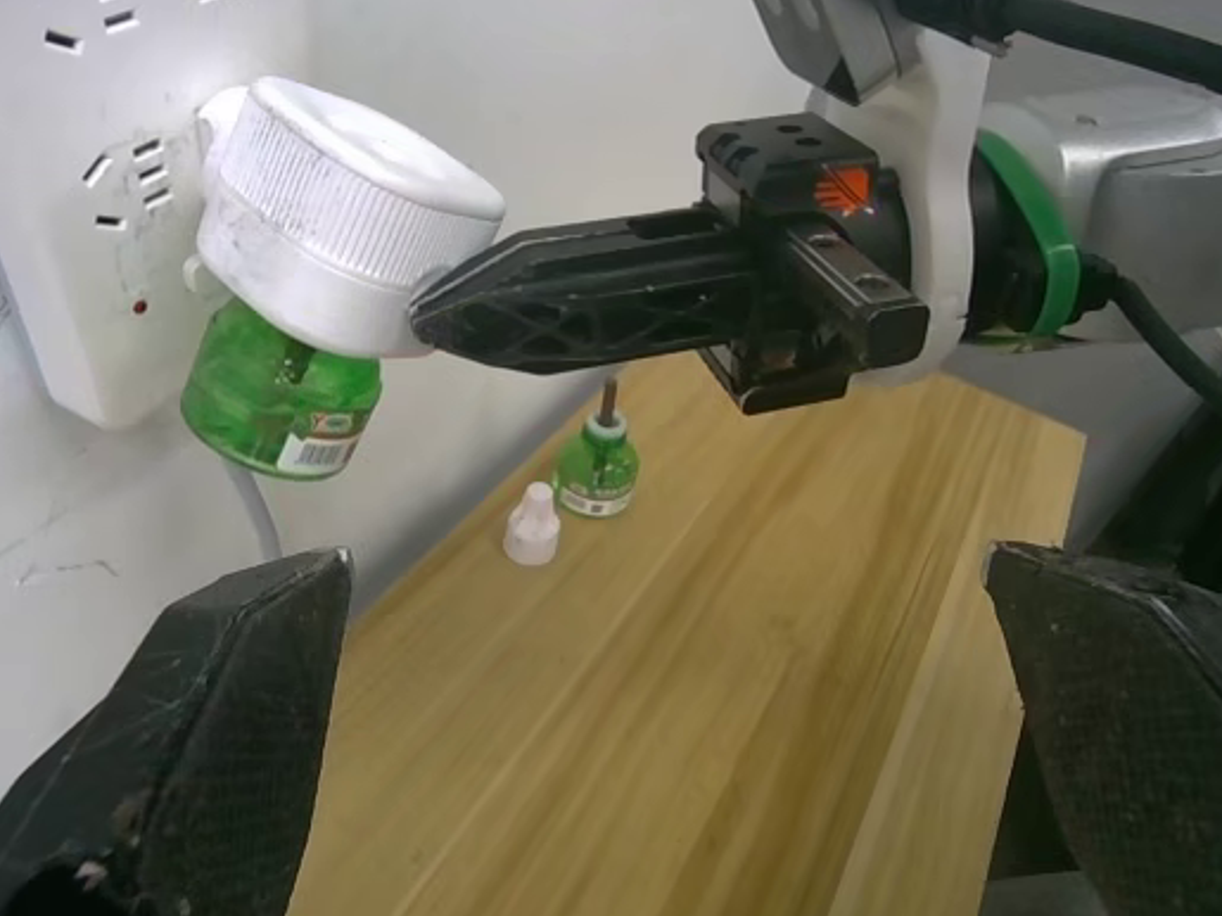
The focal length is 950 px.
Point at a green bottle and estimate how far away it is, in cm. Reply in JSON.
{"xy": [271, 390], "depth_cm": 20.9}
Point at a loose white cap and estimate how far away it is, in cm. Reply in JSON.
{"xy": [530, 523], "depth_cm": 44.7}
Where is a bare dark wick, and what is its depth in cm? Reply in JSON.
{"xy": [608, 399], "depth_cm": 46.9}
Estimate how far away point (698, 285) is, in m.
0.199
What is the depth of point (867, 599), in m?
0.460
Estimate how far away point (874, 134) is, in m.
0.209
